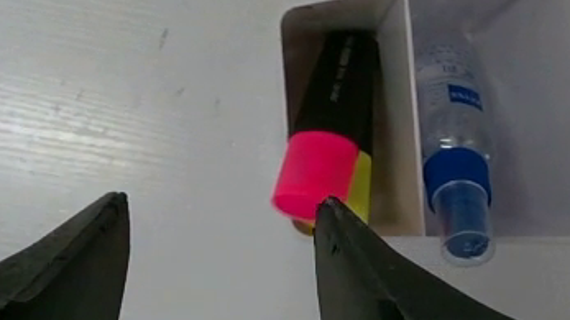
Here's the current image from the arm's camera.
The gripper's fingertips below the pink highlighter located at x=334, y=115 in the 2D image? Yes.
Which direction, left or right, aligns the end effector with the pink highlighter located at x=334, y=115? From what I can see, right.
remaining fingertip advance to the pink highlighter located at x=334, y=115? 84 mm from the fingertips.
